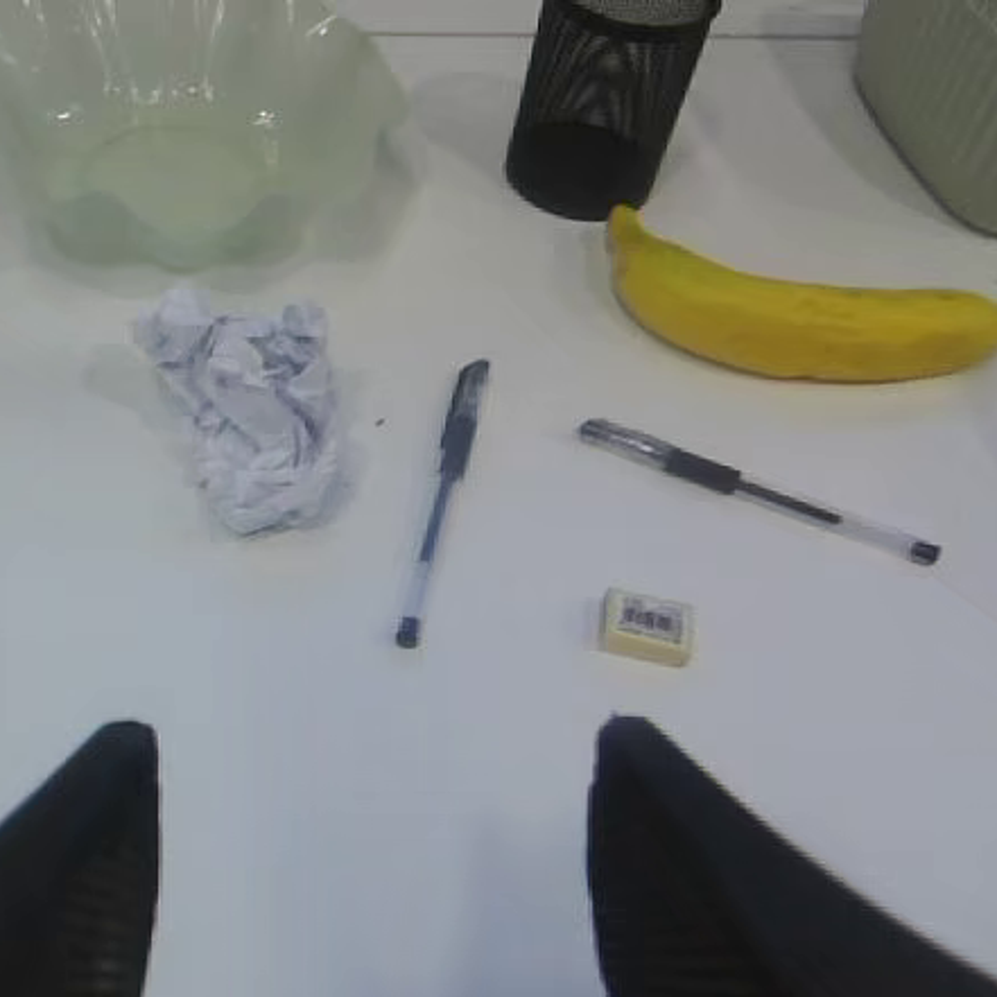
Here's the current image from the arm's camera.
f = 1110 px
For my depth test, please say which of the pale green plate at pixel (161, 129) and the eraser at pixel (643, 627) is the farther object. the pale green plate
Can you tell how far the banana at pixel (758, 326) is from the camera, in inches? approx. 19.3 inches
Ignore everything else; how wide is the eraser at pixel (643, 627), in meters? approx. 0.023 meters
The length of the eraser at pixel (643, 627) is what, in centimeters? approx. 3.3 centimeters
